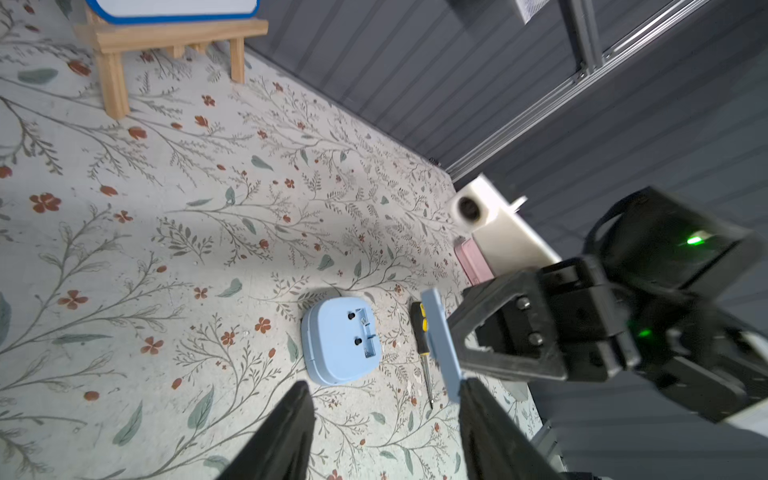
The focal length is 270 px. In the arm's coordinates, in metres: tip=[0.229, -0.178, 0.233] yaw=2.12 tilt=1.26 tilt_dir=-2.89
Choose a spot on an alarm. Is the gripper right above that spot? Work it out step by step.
Alarm: at (339, 343)
Where the gripper would land: (207, 437)
Offset right in the image ≈ 0.095 m
Offset up in the image ≈ 0.085 m
Image right, in the arm's axes = (cos(yaw), sin(yaw)) = (cos(2.12), sin(2.12)) = (-0.522, 0.853)
Image up, in the arm's axes = (-sin(yaw), cos(yaw)) = (-0.853, -0.522)
Move = offset right × image right + offset up × image up = 0.095 × (-0.522, 0.853) + 0.085 × (-0.853, -0.522) = (-0.122, 0.037) m
Target = tip + move = (0.229, -0.178) + (-0.122, 0.037) = (0.107, -0.141) m
Distance to move = √((-0.122)² + 0.037²) = 0.127 m
Lined up (within 0.02 m)? 0.127 ≥ 0.02, so no
